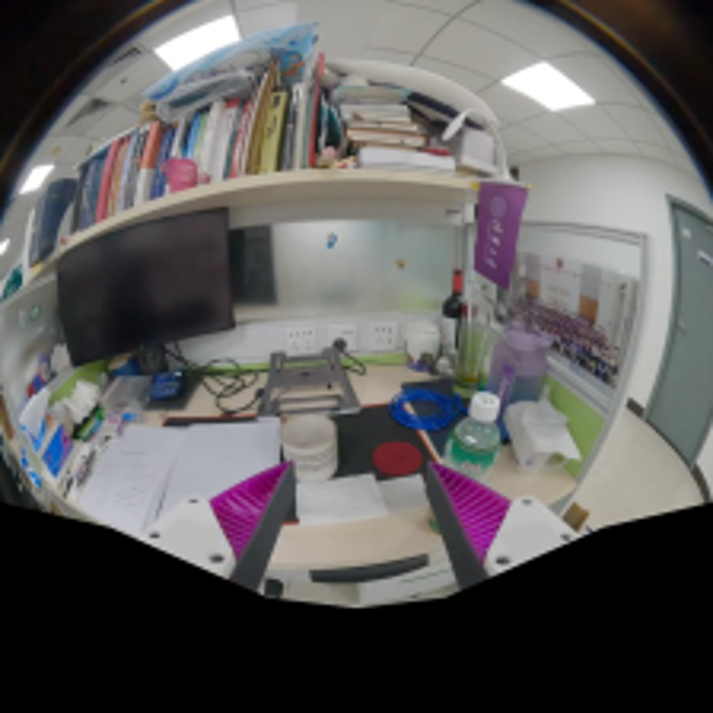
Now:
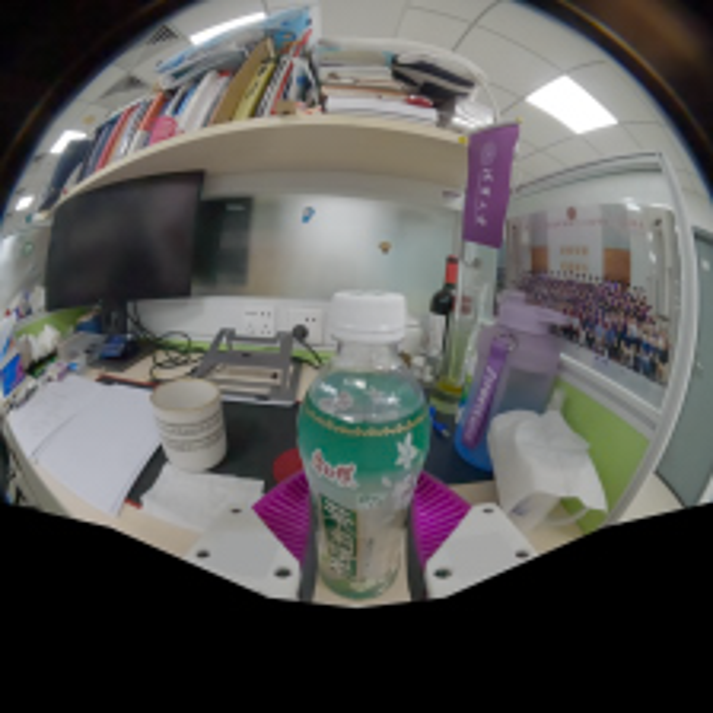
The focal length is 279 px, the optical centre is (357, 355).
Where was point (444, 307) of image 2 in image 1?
[454, 312]
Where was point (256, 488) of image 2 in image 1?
[371, 479]
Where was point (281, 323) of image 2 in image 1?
[322, 338]
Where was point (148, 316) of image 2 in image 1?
[189, 350]
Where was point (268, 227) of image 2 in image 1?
[297, 255]
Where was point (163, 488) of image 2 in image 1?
[307, 501]
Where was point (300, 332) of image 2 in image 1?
[340, 344]
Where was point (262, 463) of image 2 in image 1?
[364, 460]
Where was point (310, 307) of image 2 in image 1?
[346, 322]
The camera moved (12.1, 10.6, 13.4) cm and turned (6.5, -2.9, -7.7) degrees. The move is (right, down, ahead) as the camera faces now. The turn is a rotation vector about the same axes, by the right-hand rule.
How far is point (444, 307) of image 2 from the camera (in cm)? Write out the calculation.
In image 1: (454, 312)
Lens distortion: small
Without the rotation = (454, 312) rotated by (-6.5, 2.9, 7.7) degrees = (472, 358)
Disparity in y = 358 - 307 = 51 px
Pixels from centre = 358 - 355 = 3 px
Depth = (focal length × move down - pixels from centre × move ahead) / disparity = (279 × 10.6 - 3 × 13.4) / 51 = (2957.4 - 40.2) / 51 = 2917.2 / 51 = 57.2 cm
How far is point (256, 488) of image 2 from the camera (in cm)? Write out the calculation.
In image 1: (371, 479)
Lens distortion: too large to triangulate
Depth by eye ≈ 26.0 cm
